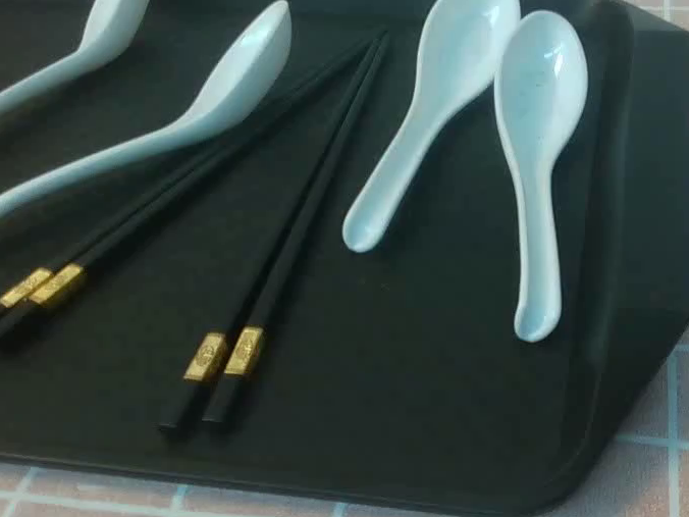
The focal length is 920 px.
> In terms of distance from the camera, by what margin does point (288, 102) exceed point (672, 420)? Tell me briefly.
by 16 cm
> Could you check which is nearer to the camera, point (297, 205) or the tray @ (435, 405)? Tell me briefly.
The tray @ (435, 405) is closer.
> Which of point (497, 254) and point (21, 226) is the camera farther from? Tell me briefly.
Point (21, 226) is the farther one.
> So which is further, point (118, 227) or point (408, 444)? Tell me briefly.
Point (118, 227) is more distant.
